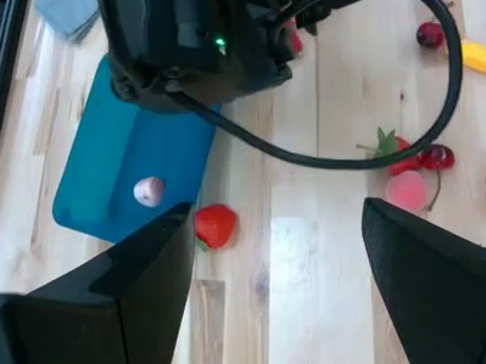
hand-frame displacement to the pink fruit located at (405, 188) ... right 11.9 centimetres, down 8.0 centimetres, forward 18.5 centimetres
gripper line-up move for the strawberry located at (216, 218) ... left 3.3 centimetres, down 12.9 centimetres
